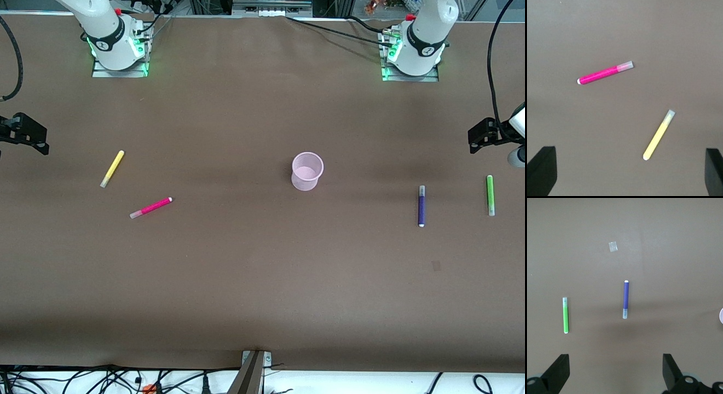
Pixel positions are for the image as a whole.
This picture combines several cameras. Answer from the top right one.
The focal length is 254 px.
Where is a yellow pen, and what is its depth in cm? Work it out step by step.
Location: (658, 134)
Opposite edges: (644, 159), (672, 111)
Span in the image = √((672 − 644)² + (159 − 111)²) = 56 px
True span ≈ 13.4 cm
Distance = focal length × true span ÷ span in the image = 254 × 13.4 ÷ 56 = 60.8 cm
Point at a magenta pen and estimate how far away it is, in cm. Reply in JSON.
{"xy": [605, 74], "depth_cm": 57.8}
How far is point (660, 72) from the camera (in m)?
0.58
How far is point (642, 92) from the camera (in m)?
0.58
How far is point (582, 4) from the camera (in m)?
0.57
